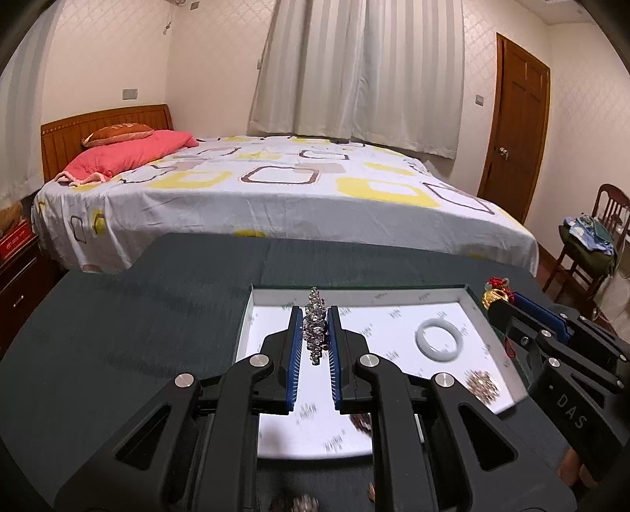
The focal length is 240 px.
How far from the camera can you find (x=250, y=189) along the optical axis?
0.547 metres

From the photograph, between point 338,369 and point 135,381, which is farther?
point 135,381

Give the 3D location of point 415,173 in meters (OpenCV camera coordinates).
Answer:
(0.428, -0.348, 0.942)

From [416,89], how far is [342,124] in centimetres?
65.7

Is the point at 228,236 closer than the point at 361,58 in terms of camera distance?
Yes

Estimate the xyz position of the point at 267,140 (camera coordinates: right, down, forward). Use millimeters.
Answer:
(-332, -786, 1518)

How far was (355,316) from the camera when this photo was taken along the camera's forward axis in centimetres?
31.1

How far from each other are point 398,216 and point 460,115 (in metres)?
1.716

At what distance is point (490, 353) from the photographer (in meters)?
0.250

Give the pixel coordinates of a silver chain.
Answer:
[314,331]

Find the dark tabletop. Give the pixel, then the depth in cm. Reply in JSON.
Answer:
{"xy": [138, 315], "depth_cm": 26.4}

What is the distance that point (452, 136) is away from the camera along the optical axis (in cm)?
156.5

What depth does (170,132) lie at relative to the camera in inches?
46.71

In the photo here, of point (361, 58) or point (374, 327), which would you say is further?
point (361, 58)

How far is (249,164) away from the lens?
0.822 meters

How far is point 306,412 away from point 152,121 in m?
2.174

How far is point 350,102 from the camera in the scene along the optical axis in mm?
1501

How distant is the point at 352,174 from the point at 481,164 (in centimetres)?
177.6

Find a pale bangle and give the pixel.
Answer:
(439, 339)

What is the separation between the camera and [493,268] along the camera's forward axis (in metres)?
0.474

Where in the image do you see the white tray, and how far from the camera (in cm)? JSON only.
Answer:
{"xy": [366, 297], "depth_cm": 32.3}
